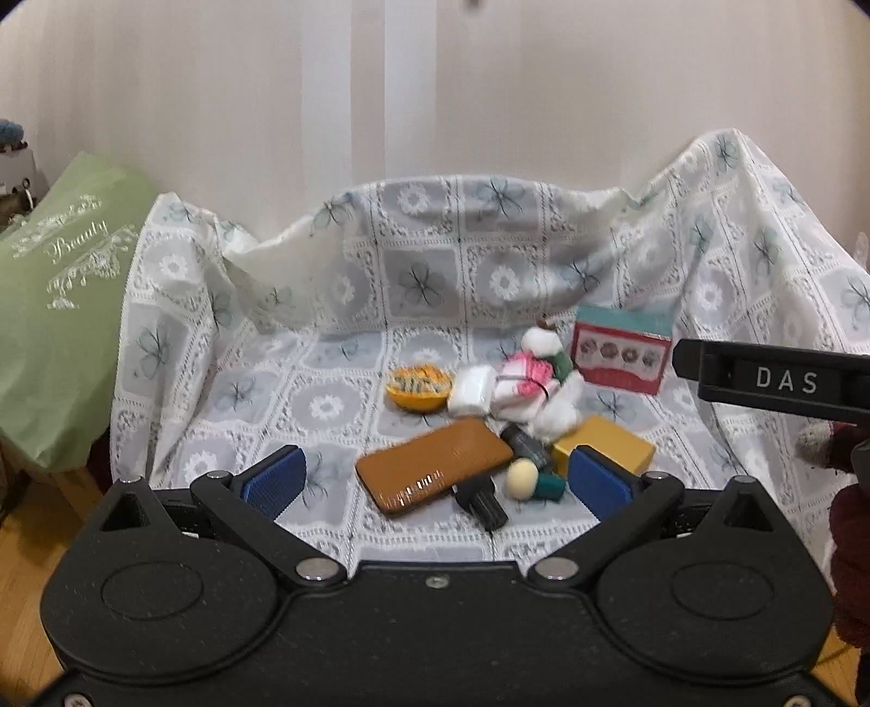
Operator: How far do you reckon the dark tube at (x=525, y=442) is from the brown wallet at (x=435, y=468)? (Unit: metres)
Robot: 0.097 m
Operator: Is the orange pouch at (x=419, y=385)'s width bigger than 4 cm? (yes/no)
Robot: yes
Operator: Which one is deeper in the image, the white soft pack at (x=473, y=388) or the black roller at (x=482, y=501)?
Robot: the white soft pack
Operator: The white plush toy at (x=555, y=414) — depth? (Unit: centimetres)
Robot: 41.4 cm
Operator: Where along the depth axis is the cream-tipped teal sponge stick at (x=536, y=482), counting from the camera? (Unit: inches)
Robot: 14.2 in
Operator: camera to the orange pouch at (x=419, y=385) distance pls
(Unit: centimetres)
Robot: 47.1 cm
